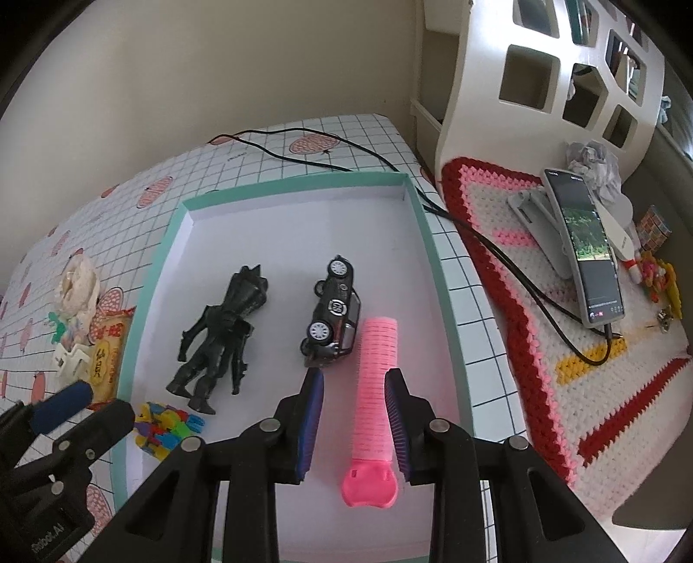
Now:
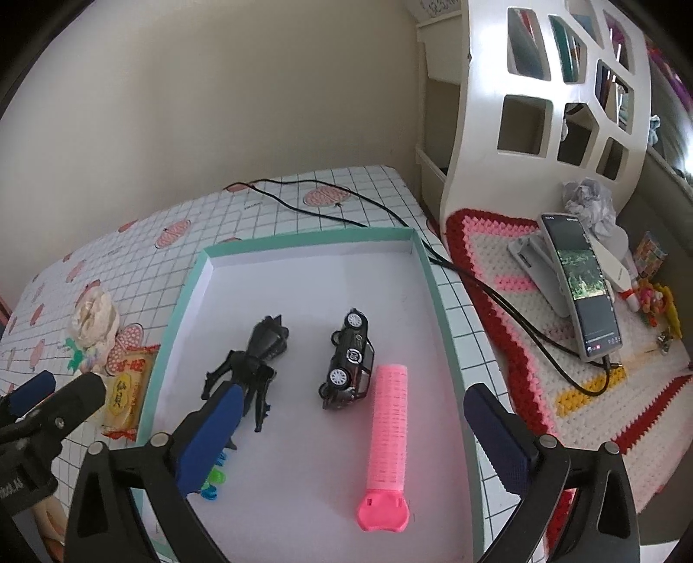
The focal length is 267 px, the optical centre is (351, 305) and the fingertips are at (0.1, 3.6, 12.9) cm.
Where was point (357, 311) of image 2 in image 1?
[341, 258]
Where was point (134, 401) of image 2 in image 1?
[113, 369]
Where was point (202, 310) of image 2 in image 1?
[180, 266]
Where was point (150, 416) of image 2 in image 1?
[128, 383]
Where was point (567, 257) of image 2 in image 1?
[570, 216]
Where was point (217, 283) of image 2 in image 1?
[196, 237]
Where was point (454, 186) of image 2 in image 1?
[451, 132]
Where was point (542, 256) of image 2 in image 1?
[544, 212]
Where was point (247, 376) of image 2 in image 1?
[223, 333]
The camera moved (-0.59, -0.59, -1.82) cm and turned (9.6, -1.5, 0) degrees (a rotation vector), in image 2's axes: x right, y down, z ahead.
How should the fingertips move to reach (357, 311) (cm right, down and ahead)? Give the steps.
In image 1: (341, 258)
Lens distortion: small
Corrected for the turn = (341, 258) rotated by (-9.6, 1.5, 0) degrees = (348, 303)
Disparity in x = 348 - 357 = -9 px, too small to triangulate
Depth: about 18.9 cm
Right of the camera = (x - centre x) * depth / focal length = (357 - 351) * 18.9 / 267 = 0.4 cm
Down from the camera = (y - centre y) * depth / focal length = (311 - 305) * 18.9 / 267 = 0.4 cm
Offset = (right, down, depth) - fingertips = (0.4, 0.4, 18.9) - (0.1, 3.6, 12.9) = (0.3, -3.2, 6.0) cm
Would closing now pinch that exact spot? no
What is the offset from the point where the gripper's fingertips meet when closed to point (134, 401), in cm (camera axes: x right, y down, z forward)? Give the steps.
In image 1: (113, 369)
Lens distortion: too large to triangulate
Depth: about 15.9 cm
Right of the camera: about -18.3 cm
Down from the camera: about 8.1 cm
Offset = (right, down, depth) - fingertips = (-18.3, 8.1, 15.9) - (0.1, 3.6, 12.9) = (-18.4, 4.5, 3.0) cm
Would closing now pinch that exact spot? no
